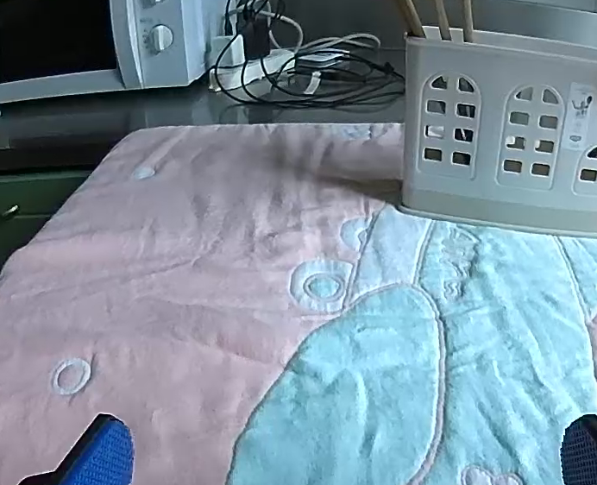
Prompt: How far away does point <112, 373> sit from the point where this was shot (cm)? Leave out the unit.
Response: 28.4

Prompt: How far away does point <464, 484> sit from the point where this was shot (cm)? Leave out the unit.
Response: 21.7

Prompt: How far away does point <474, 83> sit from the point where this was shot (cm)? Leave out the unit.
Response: 34.9

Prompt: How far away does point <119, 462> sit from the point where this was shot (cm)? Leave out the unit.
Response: 10.5

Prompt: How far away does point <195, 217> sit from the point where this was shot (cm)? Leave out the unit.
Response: 42.9

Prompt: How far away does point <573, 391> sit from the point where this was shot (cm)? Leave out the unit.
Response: 25.5

